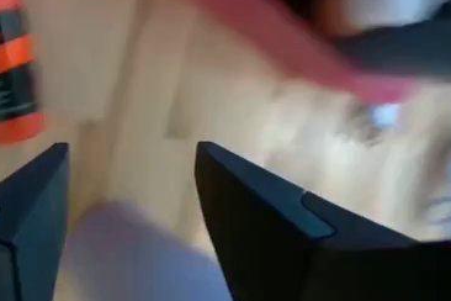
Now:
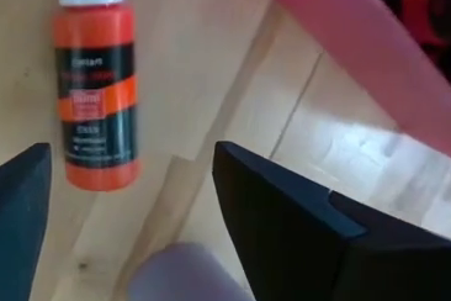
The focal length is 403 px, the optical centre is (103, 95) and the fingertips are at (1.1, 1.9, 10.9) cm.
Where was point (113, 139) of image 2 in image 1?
[12, 92]
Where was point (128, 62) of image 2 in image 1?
[18, 25]
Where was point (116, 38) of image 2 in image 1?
[1, 4]
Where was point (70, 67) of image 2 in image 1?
out of view
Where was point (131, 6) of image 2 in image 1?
out of view
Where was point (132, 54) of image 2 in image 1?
[22, 19]
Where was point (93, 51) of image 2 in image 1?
out of view
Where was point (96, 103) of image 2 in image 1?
out of view
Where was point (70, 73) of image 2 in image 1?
out of view
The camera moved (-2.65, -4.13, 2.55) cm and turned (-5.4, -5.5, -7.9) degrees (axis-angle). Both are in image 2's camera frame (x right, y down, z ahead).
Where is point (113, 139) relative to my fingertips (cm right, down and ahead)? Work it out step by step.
In image 1: (12, 92)
Lens distortion: small
Without the rotation = (12, 92) rotated by (5.4, 5.5, 7.9) degrees = (55, 45)
Parallax in y = 45 − 139 = -94 px
Pixels from centre = 45 − 95 = -50 px
Depth = (focal length × move down − pixels from centre × move ahead) ÷ parallax = (403 × (-4.13) − (-50) × 2.55) ÷ (-94) = (-1664.39 − (-127.5)) ÷ (-94) = -1536.89 ÷ (-94) = 16.3 cm
Right of the camera = (x − centre x) × depth ÷ focal length = (113 − 103) × 16.3 ÷ 403 = 0.4 cm
Down from the camera = (y − centre y) × depth ÷ focal length = (139 − 95) × 16.3 ÷ 403 = 1.8 cm
From the fingertips = (right, down, depth) − fingertips = (0.4, 1.8, 16.3) − (1.1, 1.9, 10.9) = (-0.7, -0.1, 5.4) cm
Would the fingertips close on that exact spot? no
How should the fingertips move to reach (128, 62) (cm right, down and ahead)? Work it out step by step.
In image 1: (18, 25)
Lens distortion: small
Without the rotation = (18, 25) rotated by (5.4, 5.5, 7.9) degrees = (69, -22)
Parallax in y = -22 − 62 = -84 px
Pixels from centre = -22 − 95 = -117 px
Depth = (focal length × move down − pixels from centre × move ahead) ÷ parallax = (403 × (-4.13) − (-117) × 2.55) ÷ (-84) = (-1664.39 − (-298.35)) ÷ (-84) = -1366.04 ÷ (-84) = 16.3 cm
Right of the camera = (x − centre x) × depth ÷ focal length = (128 − 103) × 16.3 ÷ 403 = 1.0 cm
Down from the camera = (y − centre y) × depth ÷ focal length = (62 − 95) × 16.3 ÷ 403 = -1.3 cm
From the fingertips = (right, down, depth) − fingertips = (1.0, -1.3, 16.3) − (1.1, 1.9, 10.9) = (-0.1, -3.2, 5.4) cm
Would the fingertips close on that exact spot? no
